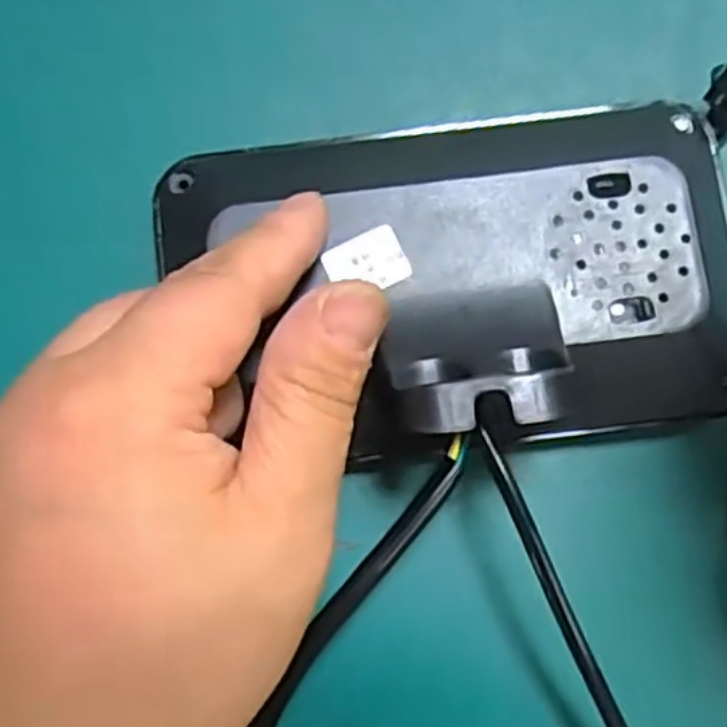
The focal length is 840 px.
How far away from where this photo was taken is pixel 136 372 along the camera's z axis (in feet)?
0.53

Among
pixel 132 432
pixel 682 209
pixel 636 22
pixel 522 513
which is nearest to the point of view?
pixel 132 432

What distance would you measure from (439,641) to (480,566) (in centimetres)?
2.4

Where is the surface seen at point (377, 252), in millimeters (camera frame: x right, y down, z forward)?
(4, -29, 218)

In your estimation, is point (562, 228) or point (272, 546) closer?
point (272, 546)

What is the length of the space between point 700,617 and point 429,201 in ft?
0.45

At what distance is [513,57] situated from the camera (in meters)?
0.26

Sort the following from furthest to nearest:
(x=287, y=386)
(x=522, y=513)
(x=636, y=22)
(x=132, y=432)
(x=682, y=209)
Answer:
1. (x=636, y=22)
2. (x=682, y=209)
3. (x=522, y=513)
4. (x=287, y=386)
5. (x=132, y=432)

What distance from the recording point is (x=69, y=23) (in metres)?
0.27

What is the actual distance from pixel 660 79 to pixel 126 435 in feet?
0.61

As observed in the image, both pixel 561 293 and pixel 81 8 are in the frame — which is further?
pixel 81 8

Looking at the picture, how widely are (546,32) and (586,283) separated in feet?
0.31

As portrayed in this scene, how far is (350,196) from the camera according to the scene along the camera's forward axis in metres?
0.22

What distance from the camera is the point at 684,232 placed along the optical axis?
218 millimetres

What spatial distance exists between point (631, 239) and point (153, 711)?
0.16 metres

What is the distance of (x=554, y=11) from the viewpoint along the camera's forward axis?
0.870 ft

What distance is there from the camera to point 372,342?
7.20 inches

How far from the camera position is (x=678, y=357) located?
0.746 ft

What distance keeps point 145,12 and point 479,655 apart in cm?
22.4

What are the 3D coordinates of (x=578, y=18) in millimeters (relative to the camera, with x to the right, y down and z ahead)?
(67, -108, 262)

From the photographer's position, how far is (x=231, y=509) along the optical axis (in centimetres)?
16.4

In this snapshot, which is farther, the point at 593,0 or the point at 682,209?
the point at 593,0

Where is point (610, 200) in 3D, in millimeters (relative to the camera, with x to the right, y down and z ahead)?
(65, -43, 219)
